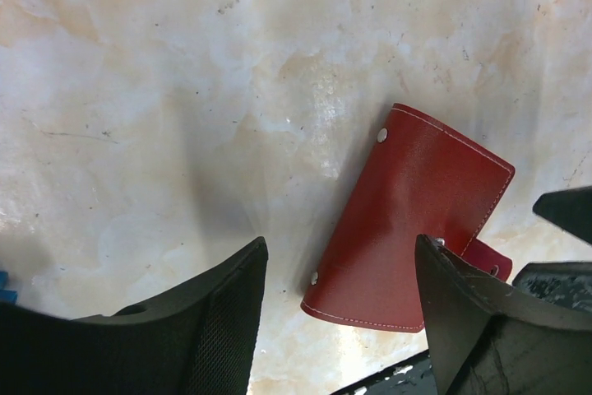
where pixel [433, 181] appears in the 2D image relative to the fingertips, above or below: Above
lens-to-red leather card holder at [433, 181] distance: 16 centimetres
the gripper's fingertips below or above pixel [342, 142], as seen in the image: Below
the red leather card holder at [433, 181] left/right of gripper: Right
